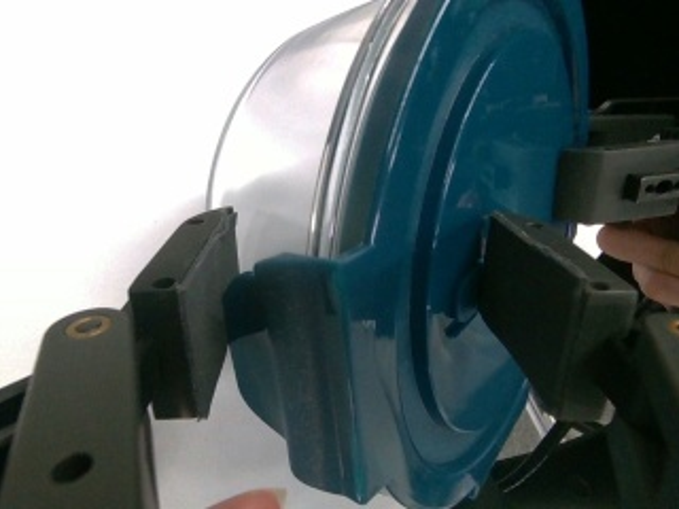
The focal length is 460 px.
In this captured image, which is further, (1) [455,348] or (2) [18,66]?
(2) [18,66]

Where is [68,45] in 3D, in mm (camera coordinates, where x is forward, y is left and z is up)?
(158, 95, 73)

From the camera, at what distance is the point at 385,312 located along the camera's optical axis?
90 mm

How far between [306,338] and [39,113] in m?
0.124

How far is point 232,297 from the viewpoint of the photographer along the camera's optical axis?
9.6 centimetres

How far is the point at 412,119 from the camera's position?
88mm

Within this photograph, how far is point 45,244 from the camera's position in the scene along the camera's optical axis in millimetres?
133

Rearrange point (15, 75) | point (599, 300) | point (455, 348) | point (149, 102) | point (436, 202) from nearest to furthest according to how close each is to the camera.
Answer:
point (599, 300) → point (436, 202) → point (455, 348) → point (15, 75) → point (149, 102)

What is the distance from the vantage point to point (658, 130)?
0.648 feet

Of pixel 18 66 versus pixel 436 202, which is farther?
pixel 18 66

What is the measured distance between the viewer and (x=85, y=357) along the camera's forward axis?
6.5cm

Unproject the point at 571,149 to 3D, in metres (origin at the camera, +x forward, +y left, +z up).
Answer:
(0.143, -0.072, 0.032)

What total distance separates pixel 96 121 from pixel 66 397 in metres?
0.126

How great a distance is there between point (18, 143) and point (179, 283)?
4.02 inches

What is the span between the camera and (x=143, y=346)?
0.244 ft

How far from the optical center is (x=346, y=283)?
0.079 m
